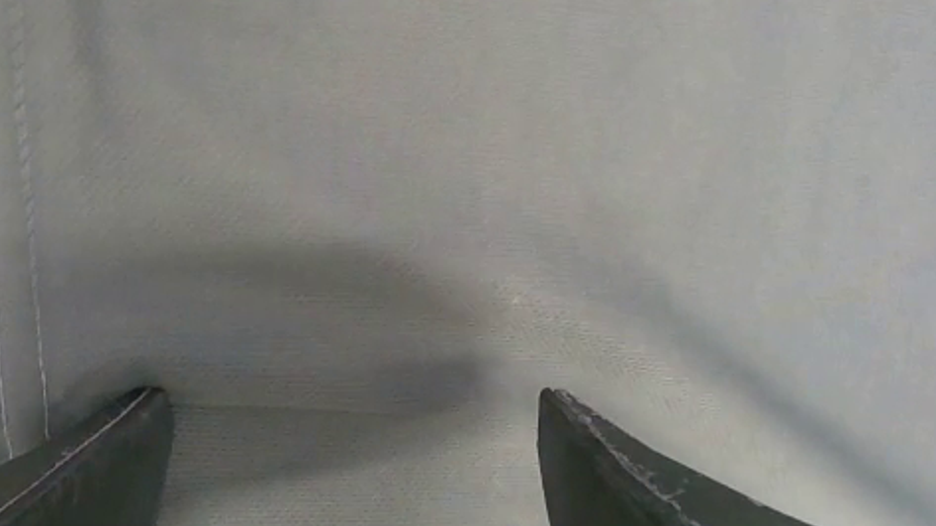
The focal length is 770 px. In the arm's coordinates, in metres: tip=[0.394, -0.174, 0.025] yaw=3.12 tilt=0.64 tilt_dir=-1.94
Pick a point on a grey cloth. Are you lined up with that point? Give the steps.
Grey cloth: pixel (351, 121)
Going straight down, the gripper lands at: (338, 382)
Gap right in the picture ~ 0.003 m
Gap up in the picture ~ 0.053 m
Picture right, in the arm's axes = (cos(yaw), sin(yaw)) = (cos(3.12), sin(3.12)) = (-1.000, 0.022)
Picture up, in the arm's axes = (-sin(yaw), cos(yaw)) = (-0.022, -1.000)
Move = gap right * picture right + gap up * picture up = 0.003 * (-1.000, 0.022) + 0.053 * (-0.022, -1.000) = (-0.004, -0.053) m
Goal = tip + move = (0.394, -0.174) + (-0.004, -0.053) = (0.390, -0.227) m
Length of the move = sqrt((-0.004)**2 + (-0.053)**2) = 0.053 m
Lined up (within 0.02 m)? 0.053 >= 0.02, so no
